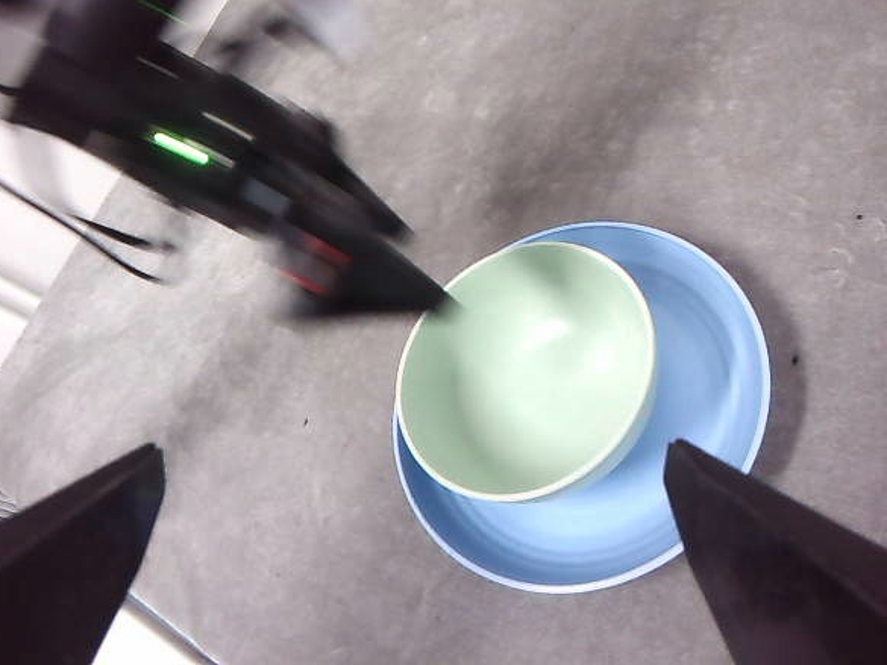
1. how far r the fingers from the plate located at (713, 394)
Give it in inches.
roughly 9.9 inches
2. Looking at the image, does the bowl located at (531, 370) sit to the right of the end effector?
yep
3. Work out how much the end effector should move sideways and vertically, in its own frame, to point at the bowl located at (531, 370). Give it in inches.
2.6 inches to the right; 4.2 inches down
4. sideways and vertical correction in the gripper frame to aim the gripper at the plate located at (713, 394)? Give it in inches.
5.6 inches to the right; 3.5 inches down
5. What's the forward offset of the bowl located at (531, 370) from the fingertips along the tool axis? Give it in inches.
roughly 9.6 inches
